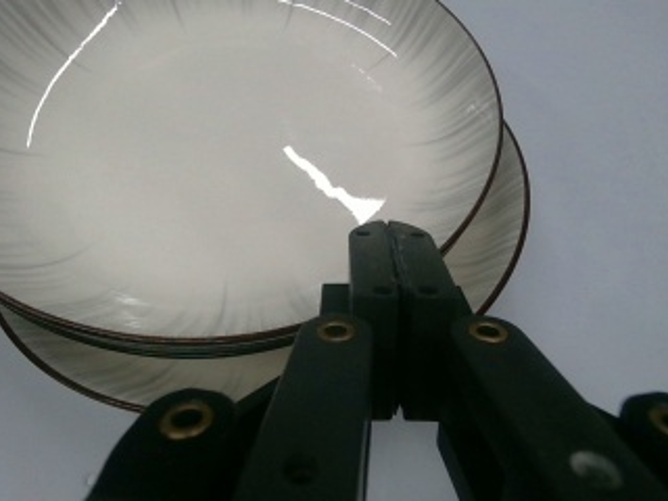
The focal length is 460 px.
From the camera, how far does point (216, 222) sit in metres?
0.166

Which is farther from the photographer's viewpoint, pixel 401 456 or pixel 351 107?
pixel 351 107

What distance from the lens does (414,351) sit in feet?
0.253

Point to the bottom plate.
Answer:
[508, 216]

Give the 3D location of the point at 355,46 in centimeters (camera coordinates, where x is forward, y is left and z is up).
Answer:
(20.8, -1.0, 9.4)

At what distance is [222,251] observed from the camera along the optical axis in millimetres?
158

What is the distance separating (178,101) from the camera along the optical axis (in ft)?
0.643

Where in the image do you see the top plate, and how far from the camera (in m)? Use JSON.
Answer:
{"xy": [201, 136], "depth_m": 0.188}

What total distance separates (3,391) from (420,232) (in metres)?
0.134

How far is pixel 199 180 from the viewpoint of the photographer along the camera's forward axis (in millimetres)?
176

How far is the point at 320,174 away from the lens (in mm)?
180

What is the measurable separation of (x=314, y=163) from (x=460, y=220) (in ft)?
0.224

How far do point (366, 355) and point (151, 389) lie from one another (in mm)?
73

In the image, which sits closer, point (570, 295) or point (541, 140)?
point (570, 295)

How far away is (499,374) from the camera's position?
61 millimetres

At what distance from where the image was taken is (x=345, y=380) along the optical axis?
0.201 ft

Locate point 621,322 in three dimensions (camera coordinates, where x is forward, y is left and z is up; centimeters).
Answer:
(15.0, -9.8, -2.4)

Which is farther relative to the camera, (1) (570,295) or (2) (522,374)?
(1) (570,295)

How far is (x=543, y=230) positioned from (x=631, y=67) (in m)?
0.138
